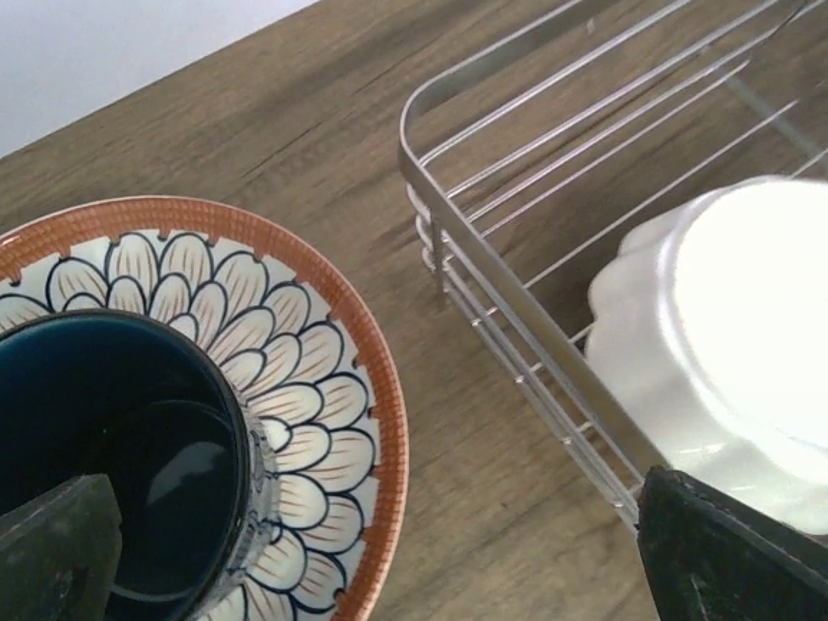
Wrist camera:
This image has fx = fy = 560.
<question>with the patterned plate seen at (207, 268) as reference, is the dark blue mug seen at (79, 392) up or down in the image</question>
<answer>down</answer>
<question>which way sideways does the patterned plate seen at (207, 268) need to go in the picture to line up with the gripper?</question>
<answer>right</answer>
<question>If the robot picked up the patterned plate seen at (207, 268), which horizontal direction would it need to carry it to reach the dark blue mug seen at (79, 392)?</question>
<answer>left</answer>
